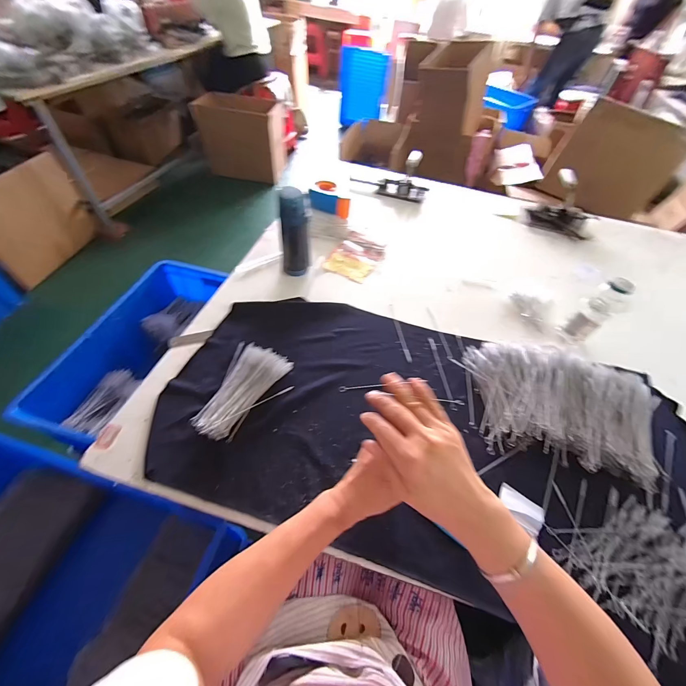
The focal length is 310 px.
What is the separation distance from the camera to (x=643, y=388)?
56.7cm

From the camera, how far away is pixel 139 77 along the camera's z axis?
1820mm

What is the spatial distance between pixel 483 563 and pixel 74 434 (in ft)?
3.111

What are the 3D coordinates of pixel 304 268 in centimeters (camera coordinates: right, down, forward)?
(-9.1, -17.5, 73.5)

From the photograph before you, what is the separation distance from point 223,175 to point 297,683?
241.2cm

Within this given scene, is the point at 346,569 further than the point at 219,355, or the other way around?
the point at 219,355

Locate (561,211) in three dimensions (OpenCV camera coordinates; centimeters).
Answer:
(67.8, -40.9, 95.7)

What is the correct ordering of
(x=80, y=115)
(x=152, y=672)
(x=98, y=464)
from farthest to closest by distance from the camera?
1. (x=80, y=115)
2. (x=98, y=464)
3. (x=152, y=672)

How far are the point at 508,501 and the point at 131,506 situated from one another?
0.913m

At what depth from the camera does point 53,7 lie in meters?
1.303

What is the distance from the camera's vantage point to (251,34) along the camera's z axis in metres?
1.748

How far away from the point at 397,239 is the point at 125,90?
1970 millimetres

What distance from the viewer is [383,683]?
350mm

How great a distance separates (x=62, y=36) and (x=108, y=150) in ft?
1.627

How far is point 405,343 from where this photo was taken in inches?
26.11

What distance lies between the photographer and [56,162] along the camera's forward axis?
1.292 metres

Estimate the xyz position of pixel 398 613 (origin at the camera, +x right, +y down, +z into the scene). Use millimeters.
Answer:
(80, 392, 451)

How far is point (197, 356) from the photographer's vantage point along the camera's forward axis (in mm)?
587

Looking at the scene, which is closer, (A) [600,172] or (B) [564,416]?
(B) [564,416]

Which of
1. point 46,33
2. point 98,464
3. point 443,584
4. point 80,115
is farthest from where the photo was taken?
point 80,115

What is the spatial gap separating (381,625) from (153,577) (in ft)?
1.899

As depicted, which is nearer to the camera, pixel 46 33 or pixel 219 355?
pixel 219 355

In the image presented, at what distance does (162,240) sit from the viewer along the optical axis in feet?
6.182
